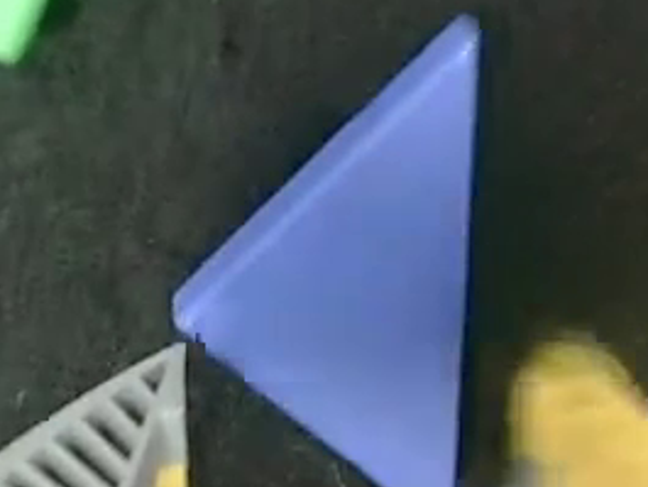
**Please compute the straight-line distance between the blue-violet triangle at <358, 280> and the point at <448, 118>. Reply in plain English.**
The distance separating the blue-violet triangle at <358, 280> and the point at <448, 118> is roughly 2.1 cm.

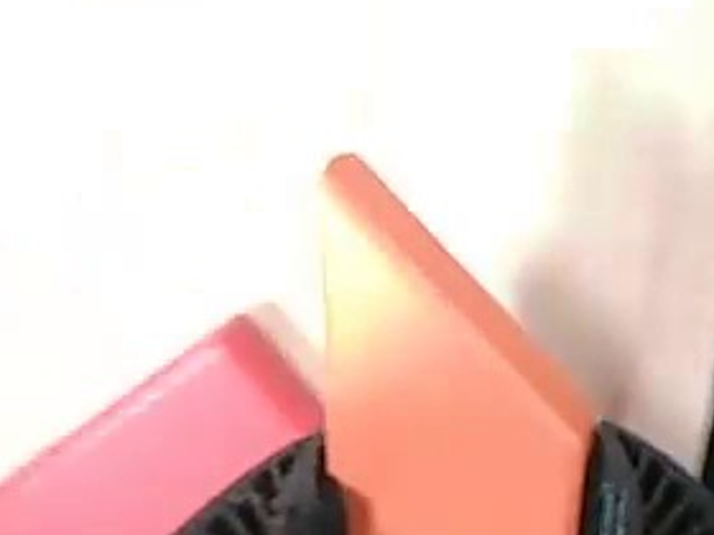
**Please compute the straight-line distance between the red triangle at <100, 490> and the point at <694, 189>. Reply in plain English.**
The distance separating the red triangle at <100, 490> and the point at <694, 189> is roughly 8.8 cm.

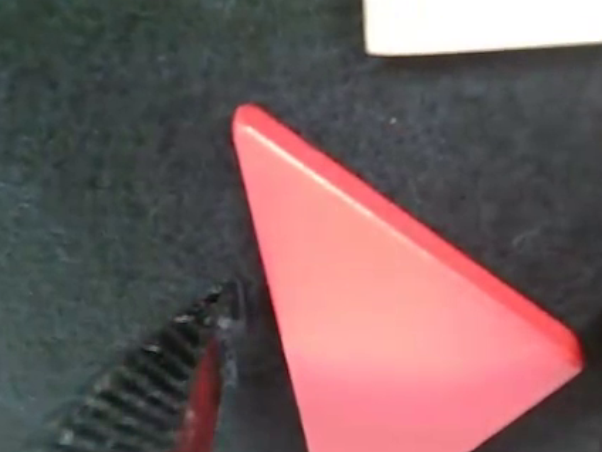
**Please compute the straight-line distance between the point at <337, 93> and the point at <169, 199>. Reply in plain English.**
The distance separating the point at <337, 93> and the point at <169, 199> is roughly 3.6 cm.

